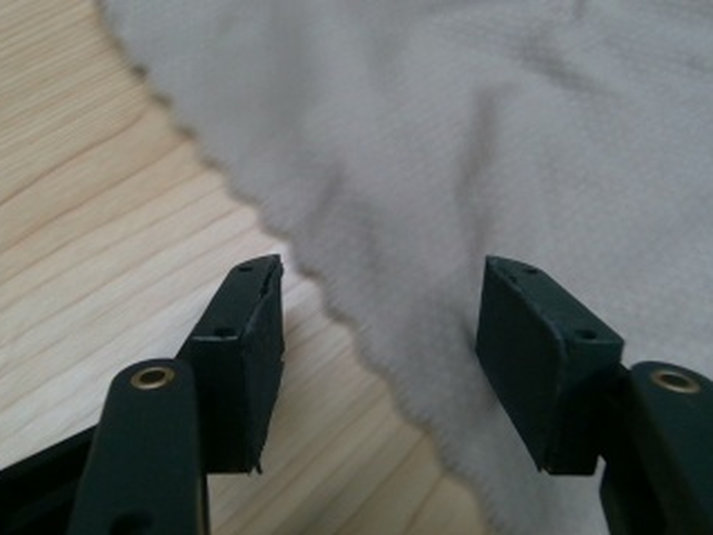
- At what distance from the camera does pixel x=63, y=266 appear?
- roughly 4.5 in
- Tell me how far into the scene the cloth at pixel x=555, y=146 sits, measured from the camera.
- roughly 5.3 in
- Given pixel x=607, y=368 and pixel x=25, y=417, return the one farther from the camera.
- pixel x=25, y=417
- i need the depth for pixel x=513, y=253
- roughly 4.8 in
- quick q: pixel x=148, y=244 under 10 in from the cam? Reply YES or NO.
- YES
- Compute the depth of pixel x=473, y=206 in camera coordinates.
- roughly 5.0 in
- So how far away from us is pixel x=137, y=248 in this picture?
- roughly 4.6 in
